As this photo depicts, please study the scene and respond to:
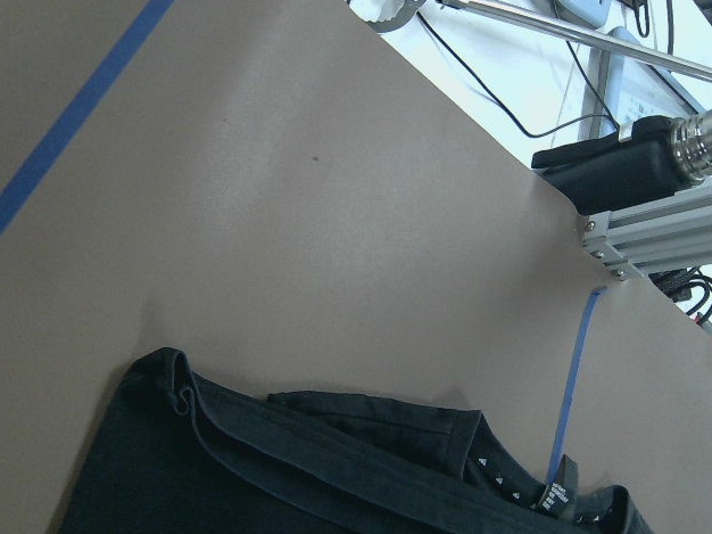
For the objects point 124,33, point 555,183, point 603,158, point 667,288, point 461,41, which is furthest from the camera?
point 667,288

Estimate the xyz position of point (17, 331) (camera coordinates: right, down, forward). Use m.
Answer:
(-0.153, 0.029, 0.238)

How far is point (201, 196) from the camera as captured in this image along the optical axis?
0.295m

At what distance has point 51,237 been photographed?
25.2 cm

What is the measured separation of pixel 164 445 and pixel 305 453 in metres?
0.075

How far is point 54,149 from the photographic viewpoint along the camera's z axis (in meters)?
0.259

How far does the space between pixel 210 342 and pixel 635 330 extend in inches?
15.72

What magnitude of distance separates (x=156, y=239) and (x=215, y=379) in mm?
81

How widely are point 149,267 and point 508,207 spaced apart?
0.281m

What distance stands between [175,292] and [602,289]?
372 millimetres

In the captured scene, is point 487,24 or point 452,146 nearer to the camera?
point 452,146

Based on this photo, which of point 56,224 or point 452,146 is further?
point 452,146

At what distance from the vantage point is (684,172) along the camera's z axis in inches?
16.30

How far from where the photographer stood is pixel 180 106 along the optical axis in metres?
0.297

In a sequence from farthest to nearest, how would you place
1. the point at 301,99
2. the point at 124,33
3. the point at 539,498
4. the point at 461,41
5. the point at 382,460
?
the point at 461,41 → the point at 539,498 → the point at 301,99 → the point at 382,460 → the point at 124,33

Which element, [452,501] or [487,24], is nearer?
[452,501]

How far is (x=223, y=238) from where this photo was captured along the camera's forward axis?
29.8cm

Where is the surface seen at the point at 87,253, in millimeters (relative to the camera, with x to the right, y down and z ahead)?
(-132, -7, 259)

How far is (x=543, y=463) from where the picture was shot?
0.403m

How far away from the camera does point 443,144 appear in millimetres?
400

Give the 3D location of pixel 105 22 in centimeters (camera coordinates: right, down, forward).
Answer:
(-13.3, -13.0, 28.2)

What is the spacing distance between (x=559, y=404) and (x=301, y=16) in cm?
34.7

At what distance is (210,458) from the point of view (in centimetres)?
27.1
